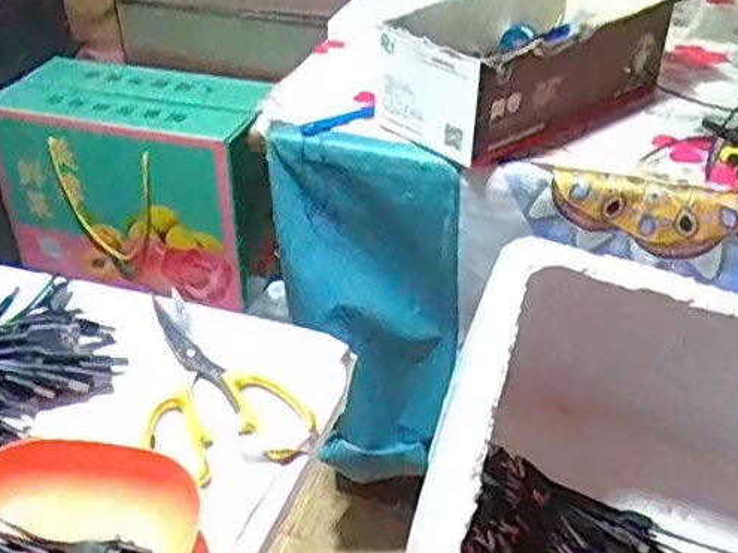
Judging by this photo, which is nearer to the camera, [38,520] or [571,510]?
[38,520]

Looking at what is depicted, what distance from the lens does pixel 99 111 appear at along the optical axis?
3.206ft

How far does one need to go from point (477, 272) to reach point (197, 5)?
0.491m

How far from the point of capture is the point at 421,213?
78.2cm

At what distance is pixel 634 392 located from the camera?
73.0cm

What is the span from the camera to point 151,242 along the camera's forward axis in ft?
3.381

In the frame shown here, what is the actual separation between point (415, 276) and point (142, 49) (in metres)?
0.515

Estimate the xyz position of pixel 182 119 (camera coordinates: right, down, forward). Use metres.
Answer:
(-0.204, -0.172, 0.948)

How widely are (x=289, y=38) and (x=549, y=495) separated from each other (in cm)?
60.0

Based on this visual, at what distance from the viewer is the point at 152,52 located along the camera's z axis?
109.3cm

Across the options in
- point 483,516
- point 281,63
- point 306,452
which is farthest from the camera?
point 281,63

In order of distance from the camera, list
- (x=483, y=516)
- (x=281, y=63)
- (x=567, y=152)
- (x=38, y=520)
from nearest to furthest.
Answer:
(x=38, y=520)
(x=483, y=516)
(x=567, y=152)
(x=281, y=63)

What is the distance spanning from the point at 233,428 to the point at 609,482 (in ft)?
1.492

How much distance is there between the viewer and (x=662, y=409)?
2.421 feet

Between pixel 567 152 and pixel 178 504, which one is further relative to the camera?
pixel 567 152

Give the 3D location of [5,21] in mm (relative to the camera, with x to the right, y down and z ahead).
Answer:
(-435, -305, 1023)

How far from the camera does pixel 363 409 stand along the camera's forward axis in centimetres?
92.6

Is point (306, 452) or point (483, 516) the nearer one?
point (306, 452)

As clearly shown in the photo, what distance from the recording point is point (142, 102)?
99.5cm

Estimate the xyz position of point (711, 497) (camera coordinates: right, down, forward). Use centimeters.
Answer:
(30.8, 19.9, 80.3)

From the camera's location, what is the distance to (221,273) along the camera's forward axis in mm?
1021

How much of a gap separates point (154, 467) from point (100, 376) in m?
0.110

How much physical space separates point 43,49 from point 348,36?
1.335 feet
